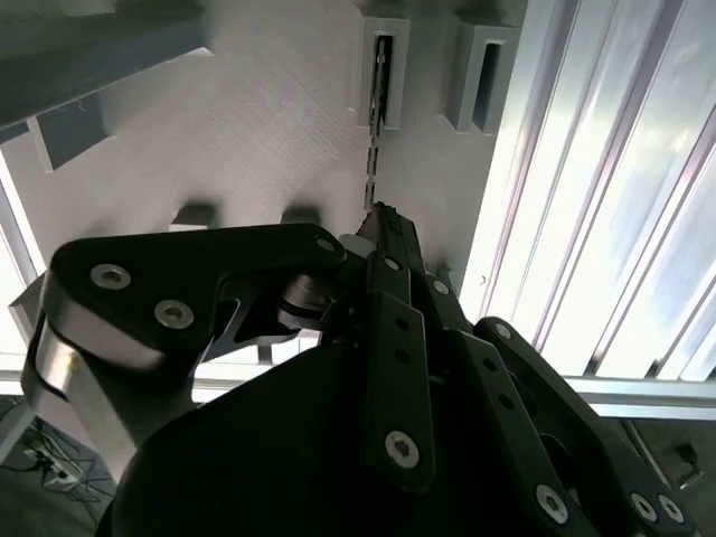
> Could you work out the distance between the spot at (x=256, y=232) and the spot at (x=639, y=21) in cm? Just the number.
16.6
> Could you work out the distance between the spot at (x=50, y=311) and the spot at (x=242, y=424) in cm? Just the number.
4.0
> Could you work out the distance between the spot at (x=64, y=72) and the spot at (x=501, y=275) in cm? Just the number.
20.1
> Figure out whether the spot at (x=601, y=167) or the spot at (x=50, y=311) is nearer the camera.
spot at (x=50, y=311)
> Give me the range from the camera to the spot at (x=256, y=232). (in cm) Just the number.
10.9
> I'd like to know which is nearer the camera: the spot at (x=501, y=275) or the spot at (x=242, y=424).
spot at (x=242, y=424)
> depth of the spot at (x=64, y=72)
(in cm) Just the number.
8.4
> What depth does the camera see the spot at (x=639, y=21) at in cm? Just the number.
16.6
